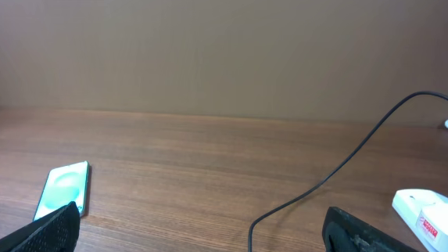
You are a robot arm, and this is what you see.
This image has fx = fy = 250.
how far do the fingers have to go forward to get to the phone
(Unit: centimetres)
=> 26.0
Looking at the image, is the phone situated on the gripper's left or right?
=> left
